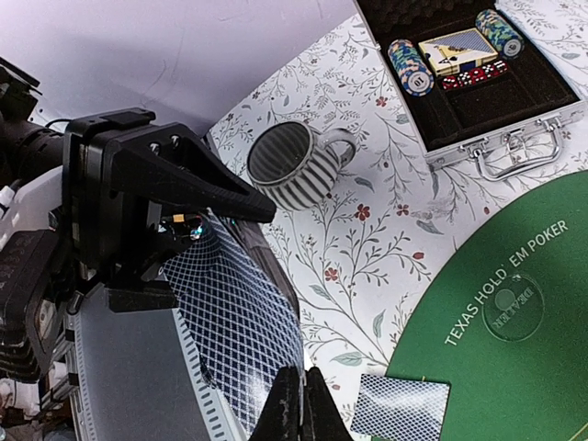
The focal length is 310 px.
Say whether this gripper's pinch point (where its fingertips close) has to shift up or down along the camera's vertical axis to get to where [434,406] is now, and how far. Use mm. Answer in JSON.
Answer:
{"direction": "down", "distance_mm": 114}

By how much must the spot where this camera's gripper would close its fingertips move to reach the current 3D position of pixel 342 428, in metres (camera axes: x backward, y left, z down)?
(0.034, -0.009, -0.005)

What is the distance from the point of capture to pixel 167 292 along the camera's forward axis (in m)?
0.149

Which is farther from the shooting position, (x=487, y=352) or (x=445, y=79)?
(x=445, y=79)

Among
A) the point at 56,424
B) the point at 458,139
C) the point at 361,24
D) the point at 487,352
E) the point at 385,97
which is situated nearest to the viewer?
the point at 487,352

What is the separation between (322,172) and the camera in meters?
0.334

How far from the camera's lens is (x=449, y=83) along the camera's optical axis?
32.5cm

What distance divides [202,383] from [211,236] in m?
0.300

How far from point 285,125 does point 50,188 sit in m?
0.276

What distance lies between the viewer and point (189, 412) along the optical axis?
34.9 cm

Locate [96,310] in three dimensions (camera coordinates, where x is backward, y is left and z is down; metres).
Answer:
(-0.555, 0.422, 0.196)

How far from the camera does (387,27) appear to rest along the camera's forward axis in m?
0.368

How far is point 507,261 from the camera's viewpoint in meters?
0.243

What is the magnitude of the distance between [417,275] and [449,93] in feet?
0.724

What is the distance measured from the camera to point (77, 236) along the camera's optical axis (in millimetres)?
131

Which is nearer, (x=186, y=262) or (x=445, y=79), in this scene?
(x=186, y=262)

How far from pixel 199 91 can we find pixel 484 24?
51.7cm

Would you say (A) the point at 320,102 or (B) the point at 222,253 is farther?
(A) the point at 320,102

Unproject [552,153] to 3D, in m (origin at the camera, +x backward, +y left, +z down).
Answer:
(-0.245, -0.267, -0.067)

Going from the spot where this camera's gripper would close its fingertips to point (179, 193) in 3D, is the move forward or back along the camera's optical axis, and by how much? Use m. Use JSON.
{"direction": "forward", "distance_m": 0.033}

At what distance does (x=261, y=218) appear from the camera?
0.471 feet

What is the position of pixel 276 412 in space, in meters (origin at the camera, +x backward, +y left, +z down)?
(-0.067, 0.005, 0.047)

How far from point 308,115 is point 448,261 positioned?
0.293 m

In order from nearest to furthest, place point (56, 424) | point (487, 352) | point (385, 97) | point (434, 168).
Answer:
1. point (487, 352)
2. point (434, 168)
3. point (385, 97)
4. point (56, 424)

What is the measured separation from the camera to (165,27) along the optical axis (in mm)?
452

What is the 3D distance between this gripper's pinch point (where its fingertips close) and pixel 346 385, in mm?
220

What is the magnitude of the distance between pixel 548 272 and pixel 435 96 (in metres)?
0.236
